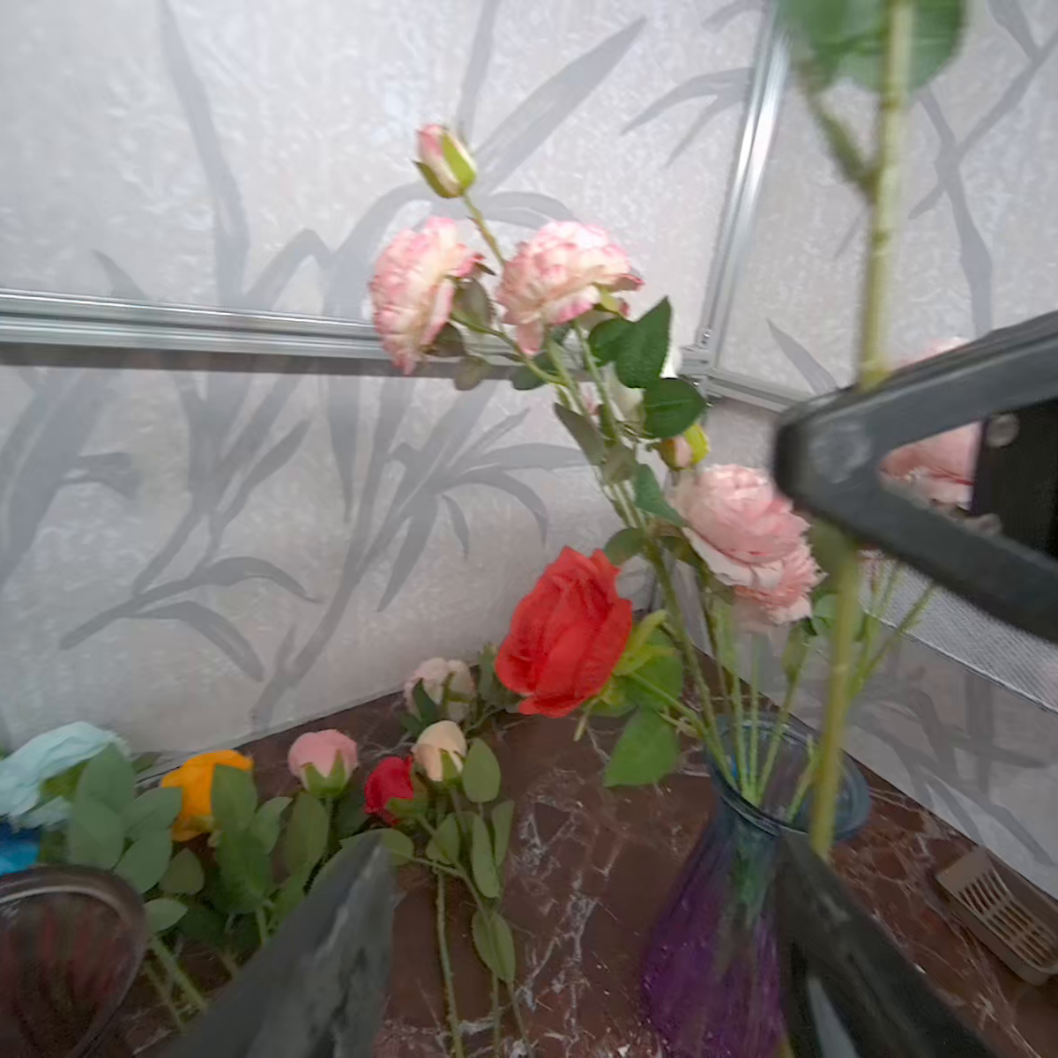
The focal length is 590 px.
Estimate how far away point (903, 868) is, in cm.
59.6
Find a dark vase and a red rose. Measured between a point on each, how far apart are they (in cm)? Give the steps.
Dark vase: at (709, 960), depth ≈ 39.7 cm
Red rose: at (568, 637), depth ≈ 26.7 cm
Offset across the image ≈ 24.3 cm
Depth offset = 39.7 - 26.7 = 13.0 cm
Total distance = √(offset across the image² + depth offset²) = √(24.3² + 13.0²) = 27.6 cm
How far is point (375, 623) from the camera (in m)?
0.697
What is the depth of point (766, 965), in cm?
38.2
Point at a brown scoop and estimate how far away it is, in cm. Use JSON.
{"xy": [1020, 923], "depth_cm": 55.2}
